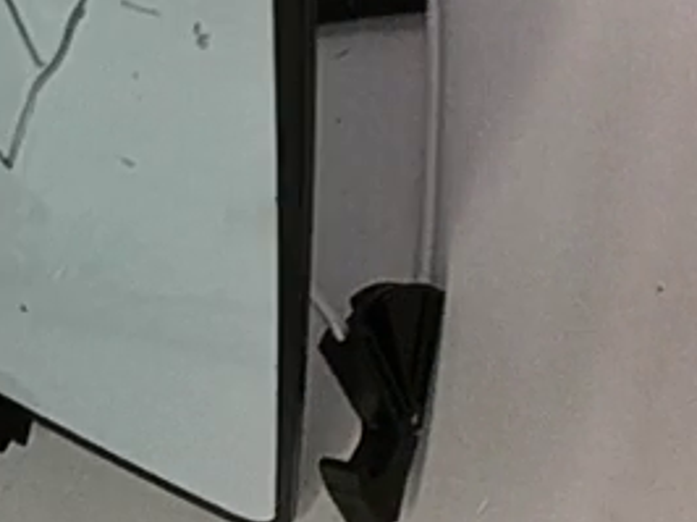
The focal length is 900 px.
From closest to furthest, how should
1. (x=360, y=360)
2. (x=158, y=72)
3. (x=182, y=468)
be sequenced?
(x=158, y=72) → (x=360, y=360) → (x=182, y=468)

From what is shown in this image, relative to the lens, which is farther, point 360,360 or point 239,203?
point 360,360

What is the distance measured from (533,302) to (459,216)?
0.036m

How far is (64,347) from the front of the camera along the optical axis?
258 millimetres

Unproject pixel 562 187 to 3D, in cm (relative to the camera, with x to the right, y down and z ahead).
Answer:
(6.4, -2.1, 26.6)

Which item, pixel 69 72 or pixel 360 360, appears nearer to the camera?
pixel 69 72

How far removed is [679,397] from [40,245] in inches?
7.00

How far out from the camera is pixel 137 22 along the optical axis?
148mm

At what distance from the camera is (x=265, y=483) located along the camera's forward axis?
0.262 meters

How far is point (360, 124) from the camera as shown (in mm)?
302

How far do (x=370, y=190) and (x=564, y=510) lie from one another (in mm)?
119

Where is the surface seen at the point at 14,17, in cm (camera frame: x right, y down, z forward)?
(-6.4, -4.7, 16.1)

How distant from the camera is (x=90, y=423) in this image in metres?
0.292

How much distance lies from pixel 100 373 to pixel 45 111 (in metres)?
0.104

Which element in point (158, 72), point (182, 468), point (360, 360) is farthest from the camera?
point (182, 468)

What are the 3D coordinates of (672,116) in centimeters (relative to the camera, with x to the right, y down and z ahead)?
(9.6, -4.0, 25.3)

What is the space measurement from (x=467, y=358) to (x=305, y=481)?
6.8 cm

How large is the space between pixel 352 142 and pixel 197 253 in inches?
4.81

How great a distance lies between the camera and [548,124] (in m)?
0.271

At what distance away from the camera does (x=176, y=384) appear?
24.1 centimetres

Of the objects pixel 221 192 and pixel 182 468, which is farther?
pixel 182 468

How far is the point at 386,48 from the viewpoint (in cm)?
30.1

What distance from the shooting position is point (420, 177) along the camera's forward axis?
0.289 meters
